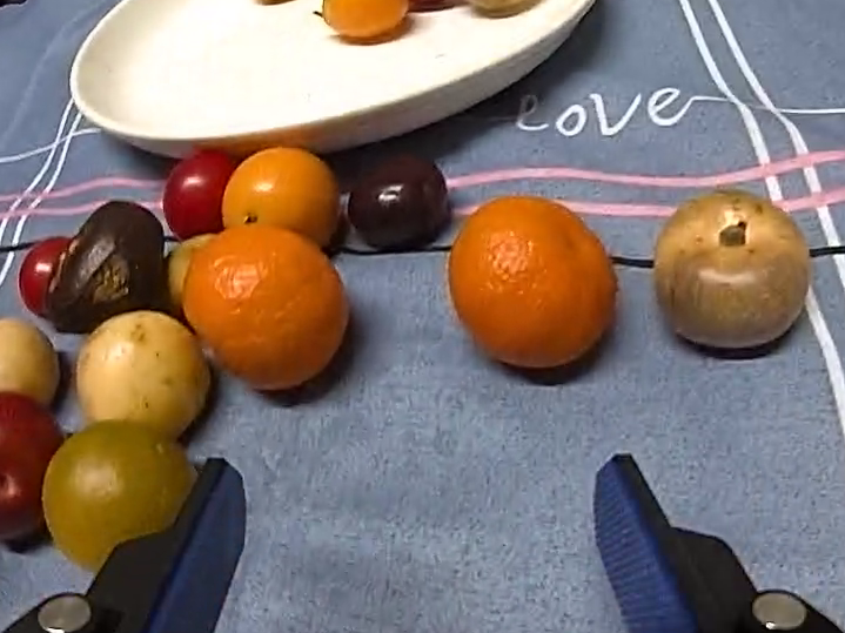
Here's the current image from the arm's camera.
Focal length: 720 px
Q: To correct an aim that landed on the dull green-yellow round fruit near (116, 486) when the pebbly-skinned orange near (263, 305) was the target, which way in the image should it move, right or left?
A) left
B) right
A: B
Q: If the camera were level and pointing due south, would the pebbly-skinned orange near (263, 305) be toward the west or east?
A) west
B) east
A: B
